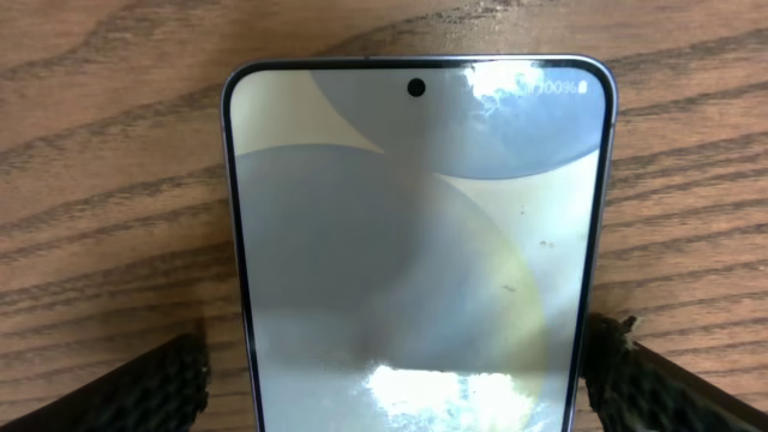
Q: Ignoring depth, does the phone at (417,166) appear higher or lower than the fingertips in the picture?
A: Higher.
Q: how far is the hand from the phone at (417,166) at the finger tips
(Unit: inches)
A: About 1.9 inches.
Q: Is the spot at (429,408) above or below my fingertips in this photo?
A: Below.
